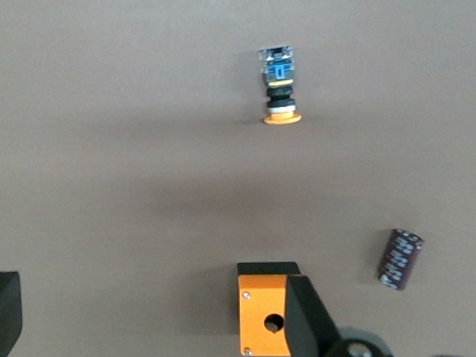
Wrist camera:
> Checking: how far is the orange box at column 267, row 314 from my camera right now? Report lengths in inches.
Its depth is about 18.6in.
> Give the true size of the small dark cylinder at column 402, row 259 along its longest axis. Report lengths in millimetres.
It's about 66mm long.
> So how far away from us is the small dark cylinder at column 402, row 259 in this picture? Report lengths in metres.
I'd say 0.490m.
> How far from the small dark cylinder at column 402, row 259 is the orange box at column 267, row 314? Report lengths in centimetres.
Estimated: 16.1cm.
